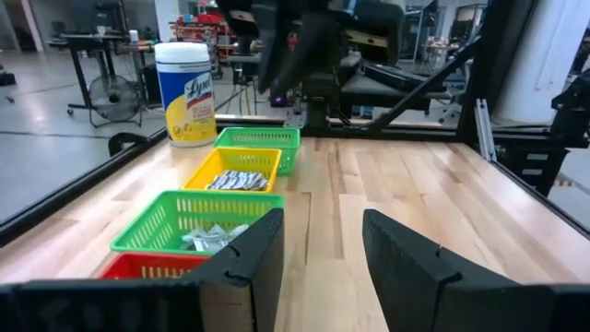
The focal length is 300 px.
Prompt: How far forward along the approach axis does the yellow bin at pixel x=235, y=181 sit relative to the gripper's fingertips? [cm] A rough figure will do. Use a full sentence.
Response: The along-axis distance from the fingertips to the yellow bin at pixel x=235, y=181 works out to 36 centimeters.

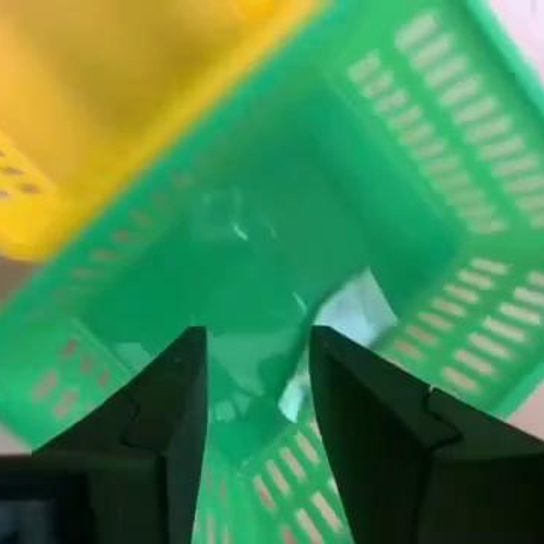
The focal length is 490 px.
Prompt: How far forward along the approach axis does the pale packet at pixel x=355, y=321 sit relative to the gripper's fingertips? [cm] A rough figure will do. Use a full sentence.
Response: The along-axis distance from the fingertips to the pale packet at pixel x=355, y=321 works out to 7 centimeters.

